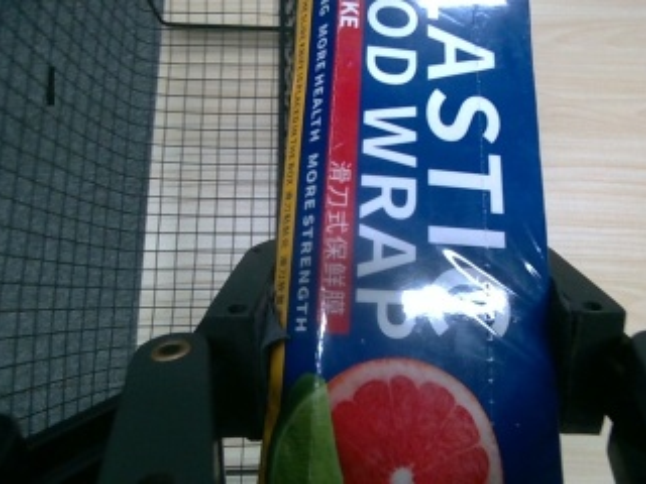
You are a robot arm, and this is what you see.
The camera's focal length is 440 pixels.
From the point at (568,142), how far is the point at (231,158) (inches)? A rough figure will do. 11 in
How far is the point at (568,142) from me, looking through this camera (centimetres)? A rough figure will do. 36 cm or so.
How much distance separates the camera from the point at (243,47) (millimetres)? About 373 mm from the camera.
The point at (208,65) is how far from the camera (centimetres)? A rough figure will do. Roughly 37 cm from the viewpoint.
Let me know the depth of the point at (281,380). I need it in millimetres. I'd estimate 74 mm.
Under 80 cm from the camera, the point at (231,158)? yes
